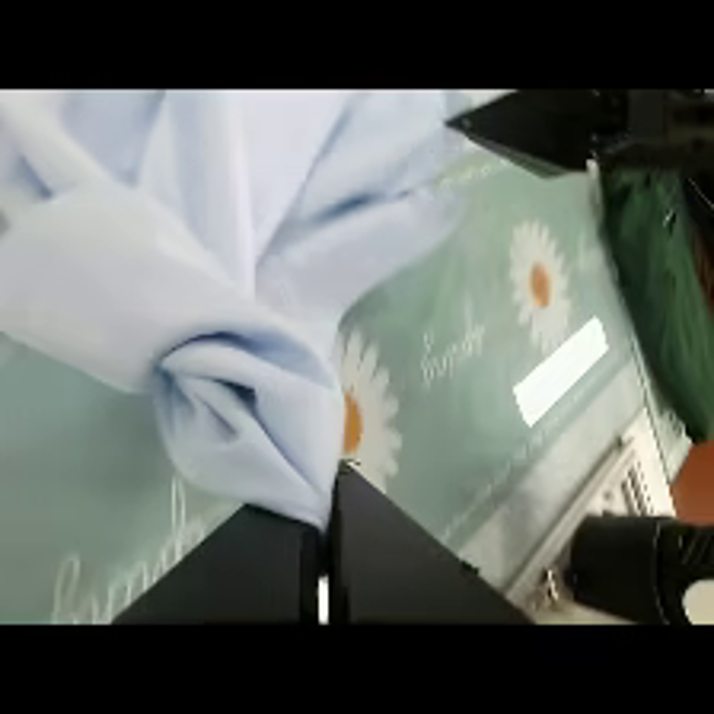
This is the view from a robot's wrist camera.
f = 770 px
What's the distance between the surface at (613, 591) and the surface at (553, 259), in inches? Digits only.
=> 12.2
Please report the distance between the lens and the surface at (613, 591). Give it in inches. Digits only.
=> 24.3
Distance of the surface at (495, 307) relative to the surface at (435, 250), in inches? Digits only.
=> 3.6
More than 37 in between the camera and the surface at (575, 409)? Answer yes or no.
=> no
What's the distance from my viewpoint to the surface at (498, 256), in inches? Digits only.
=> 26.0
How much distance lies between the surface at (498, 256) and the surface at (706, 533), point to point, in inches? Digits only.
=> 10.9
The surface at (553, 259): how much farther than the surface at (435, 250), in inches? Digits only.
=> 5.9
